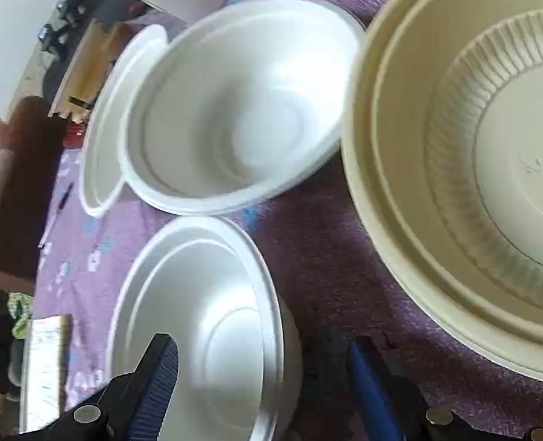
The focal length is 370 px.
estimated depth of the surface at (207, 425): 0.17 m
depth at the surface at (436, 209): 0.11 m
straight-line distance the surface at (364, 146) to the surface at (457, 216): 0.04 m
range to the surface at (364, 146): 0.11 m
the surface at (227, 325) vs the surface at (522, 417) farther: the surface at (227, 325)
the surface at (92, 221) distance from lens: 0.42 m
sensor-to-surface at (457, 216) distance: 0.12 m
